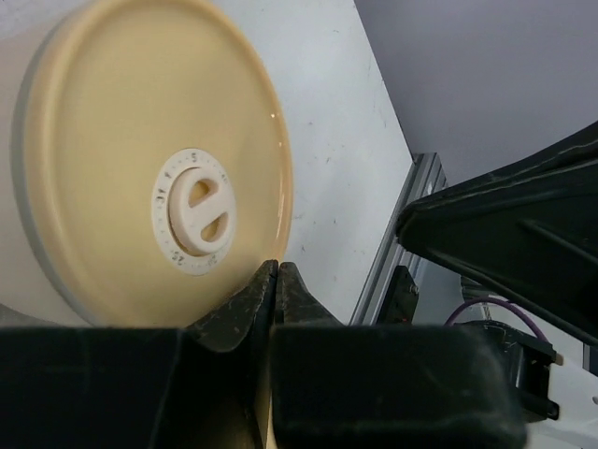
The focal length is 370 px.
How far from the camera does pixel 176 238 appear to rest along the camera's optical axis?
11.6cm

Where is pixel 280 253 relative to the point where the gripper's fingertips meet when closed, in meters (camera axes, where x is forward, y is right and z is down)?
(0.014, 0.000, -0.006)

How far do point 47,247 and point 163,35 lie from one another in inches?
2.68

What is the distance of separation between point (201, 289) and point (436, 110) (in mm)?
445

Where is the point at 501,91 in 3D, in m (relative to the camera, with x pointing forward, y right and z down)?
(0.420, 0.242, -0.158)

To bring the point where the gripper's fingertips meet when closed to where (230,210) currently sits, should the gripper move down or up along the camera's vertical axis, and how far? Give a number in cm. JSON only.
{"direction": "up", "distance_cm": 2.3}

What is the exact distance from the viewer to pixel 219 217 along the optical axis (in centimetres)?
13.4

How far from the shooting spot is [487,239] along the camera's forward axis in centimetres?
11.4

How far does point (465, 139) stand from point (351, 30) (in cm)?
23.6

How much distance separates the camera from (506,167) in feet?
0.382

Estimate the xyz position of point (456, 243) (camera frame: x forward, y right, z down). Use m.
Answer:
(0.116, 0.052, 0.005)

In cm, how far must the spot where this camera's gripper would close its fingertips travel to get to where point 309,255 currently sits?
15.4

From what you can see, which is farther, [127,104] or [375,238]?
[375,238]

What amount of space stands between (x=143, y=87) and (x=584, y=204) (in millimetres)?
131

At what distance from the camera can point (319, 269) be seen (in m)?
0.314

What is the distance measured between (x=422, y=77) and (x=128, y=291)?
446 millimetres

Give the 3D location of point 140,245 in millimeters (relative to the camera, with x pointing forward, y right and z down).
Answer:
(103, -43, 5)

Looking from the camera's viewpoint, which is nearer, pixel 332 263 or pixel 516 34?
pixel 332 263

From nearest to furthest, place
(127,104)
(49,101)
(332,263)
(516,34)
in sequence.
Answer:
(49,101)
(127,104)
(332,263)
(516,34)

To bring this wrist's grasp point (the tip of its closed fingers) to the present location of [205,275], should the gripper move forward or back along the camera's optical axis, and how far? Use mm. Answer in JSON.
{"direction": "back", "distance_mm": 23}

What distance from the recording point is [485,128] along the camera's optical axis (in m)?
0.466

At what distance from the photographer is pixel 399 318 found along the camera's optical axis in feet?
1.412

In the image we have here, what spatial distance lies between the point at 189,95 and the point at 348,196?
9.70 inches

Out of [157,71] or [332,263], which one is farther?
[332,263]

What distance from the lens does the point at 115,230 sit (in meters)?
0.095

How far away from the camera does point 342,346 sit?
0.033m

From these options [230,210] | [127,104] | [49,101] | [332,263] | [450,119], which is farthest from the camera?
[450,119]
